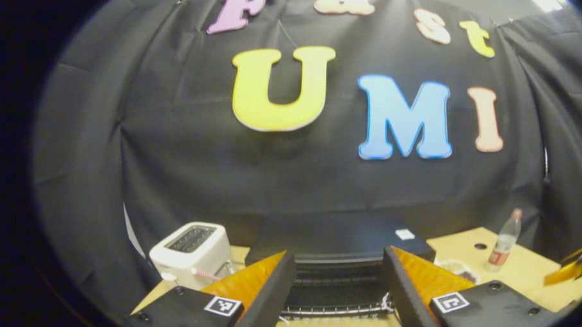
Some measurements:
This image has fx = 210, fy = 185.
Of the table at (468,247) and the oven at (340,267), the one sitting further away is the table.
The white toaster at (191,249) sits 381 millimetres from the camera.
Judging by eye, the point at (210,165) is 646 millimetres from the camera.
